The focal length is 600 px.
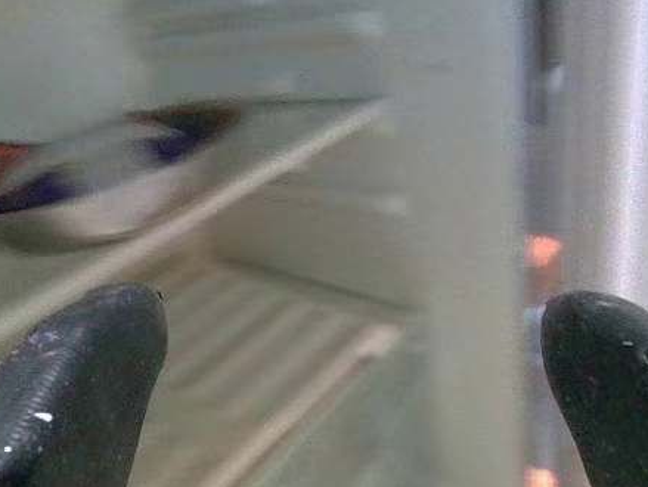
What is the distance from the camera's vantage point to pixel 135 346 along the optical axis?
0.281 ft

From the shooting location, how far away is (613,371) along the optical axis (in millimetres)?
78

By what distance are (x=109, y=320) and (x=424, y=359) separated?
0.413m

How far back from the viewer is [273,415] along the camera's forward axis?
347mm

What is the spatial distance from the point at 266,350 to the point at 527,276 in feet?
0.668

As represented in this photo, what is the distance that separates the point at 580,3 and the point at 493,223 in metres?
0.157

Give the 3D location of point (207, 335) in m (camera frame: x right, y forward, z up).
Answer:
(-0.082, 0.415, -0.064)

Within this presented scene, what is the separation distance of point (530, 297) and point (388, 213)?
0.130 metres

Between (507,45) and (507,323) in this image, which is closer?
(507,45)

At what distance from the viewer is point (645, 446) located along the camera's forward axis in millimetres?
71

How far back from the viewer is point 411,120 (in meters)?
0.449

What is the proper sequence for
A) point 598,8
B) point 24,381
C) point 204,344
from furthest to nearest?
point 204,344 > point 598,8 > point 24,381

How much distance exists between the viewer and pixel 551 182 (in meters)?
0.410

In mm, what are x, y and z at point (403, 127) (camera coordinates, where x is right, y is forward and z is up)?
(59, 455, 86)

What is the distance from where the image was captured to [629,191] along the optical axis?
388mm

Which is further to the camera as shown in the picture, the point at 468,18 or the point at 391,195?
the point at 391,195

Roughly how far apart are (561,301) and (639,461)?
0.029m

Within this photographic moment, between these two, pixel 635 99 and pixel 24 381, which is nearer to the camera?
pixel 24 381

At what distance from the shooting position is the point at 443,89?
0.425 metres

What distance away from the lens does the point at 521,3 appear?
14.72 inches

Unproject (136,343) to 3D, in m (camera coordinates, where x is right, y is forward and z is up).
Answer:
(-0.027, 0.086, -0.014)

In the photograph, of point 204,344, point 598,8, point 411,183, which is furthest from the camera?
point 411,183

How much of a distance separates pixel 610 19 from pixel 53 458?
376 mm
